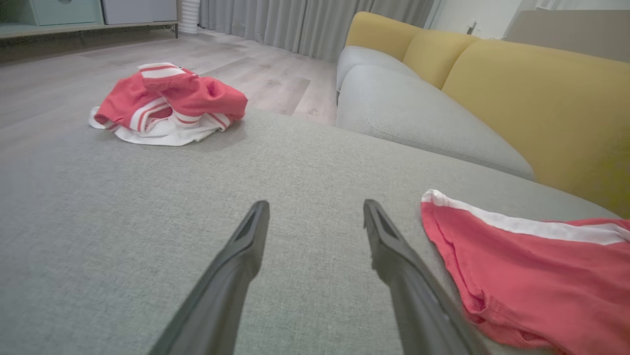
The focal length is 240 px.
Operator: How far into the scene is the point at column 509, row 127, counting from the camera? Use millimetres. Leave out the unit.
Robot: 885
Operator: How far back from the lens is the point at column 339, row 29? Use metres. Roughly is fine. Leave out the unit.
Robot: 3.24
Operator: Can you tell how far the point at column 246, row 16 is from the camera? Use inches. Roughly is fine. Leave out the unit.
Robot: 128
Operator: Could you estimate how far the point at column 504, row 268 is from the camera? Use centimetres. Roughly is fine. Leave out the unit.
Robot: 23
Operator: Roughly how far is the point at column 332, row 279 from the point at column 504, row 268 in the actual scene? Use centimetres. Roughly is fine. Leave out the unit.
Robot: 18
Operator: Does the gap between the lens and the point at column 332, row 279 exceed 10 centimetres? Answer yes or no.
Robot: yes
